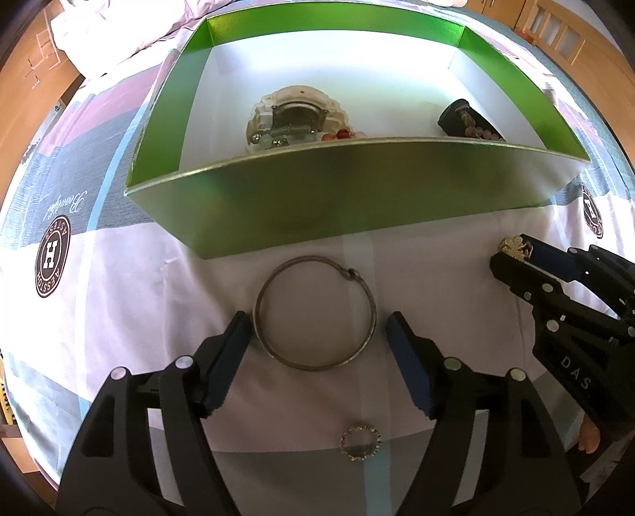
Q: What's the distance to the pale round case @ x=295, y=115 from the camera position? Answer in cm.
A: 12.8
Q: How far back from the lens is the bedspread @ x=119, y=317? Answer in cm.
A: 11.2
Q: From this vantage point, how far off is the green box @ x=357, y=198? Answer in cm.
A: 9.6
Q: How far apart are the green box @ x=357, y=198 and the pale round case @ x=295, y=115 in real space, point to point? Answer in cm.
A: 7.3
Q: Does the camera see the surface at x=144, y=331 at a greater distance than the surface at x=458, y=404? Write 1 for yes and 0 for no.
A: 1
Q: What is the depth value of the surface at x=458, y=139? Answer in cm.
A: 6.7
